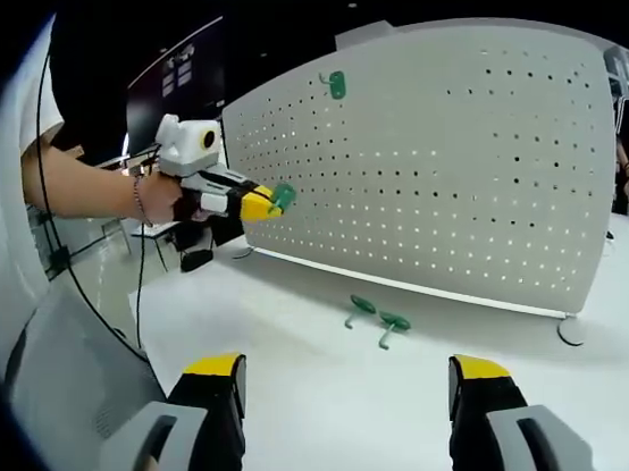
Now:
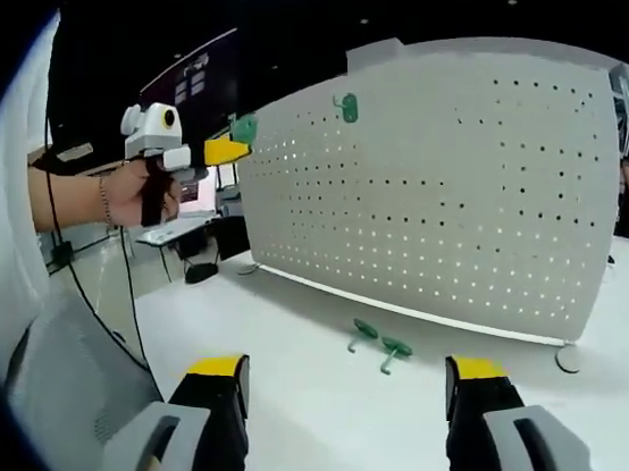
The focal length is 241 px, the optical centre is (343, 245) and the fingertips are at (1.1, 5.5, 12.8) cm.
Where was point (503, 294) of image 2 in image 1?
[501, 264]
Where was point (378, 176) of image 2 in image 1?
[369, 151]
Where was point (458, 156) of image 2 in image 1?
[449, 126]
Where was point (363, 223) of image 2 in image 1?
[356, 198]
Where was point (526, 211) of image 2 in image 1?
[521, 179]
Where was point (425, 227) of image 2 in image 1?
[418, 199]
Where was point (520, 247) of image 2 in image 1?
[517, 216]
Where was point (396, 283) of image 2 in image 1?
[392, 257]
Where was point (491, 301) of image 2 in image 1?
[489, 272]
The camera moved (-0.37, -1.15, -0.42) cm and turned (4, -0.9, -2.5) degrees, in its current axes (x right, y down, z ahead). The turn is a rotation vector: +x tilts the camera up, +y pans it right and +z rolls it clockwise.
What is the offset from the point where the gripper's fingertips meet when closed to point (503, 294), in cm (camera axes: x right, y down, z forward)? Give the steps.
Same point in image 1: (501, 264)
Lens distortion: too large to triangulate
Estimated depth ≈ 26.5 cm
Right of the camera ≈ 21.4 cm
Down from the camera ≈ 6.5 cm
From the fingertips = (right, down, depth) - fingertips = (21.4, 6.5, 26.5) - (1.1, 5.5, 12.8) = (20.3, 1.0, 13.7) cm
Is that point where the fingertips would close? no
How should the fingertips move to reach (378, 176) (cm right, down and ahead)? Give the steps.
Same point in image 1: (369, 151)
Lens distortion: small
Without the rotation = (369, 151) rotated by (-4, 0.9, 2.5) degrees = (376, 171)
Shift in y = 171 - 176 = -5 px, too small to triangulate
Estimated depth ≈ 32.7 cm
Right of the camera ≈ 5.0 cm
Down from the camera ≈ -9.8 cm
From the fingertips = (right, down, depth) - fingertips = (5.0, -9.8, 32.7) - (1.1, 5.5, 12.8) = (3.9, -15.3, 19.9) cm
Is that point where the fingertips would close? no
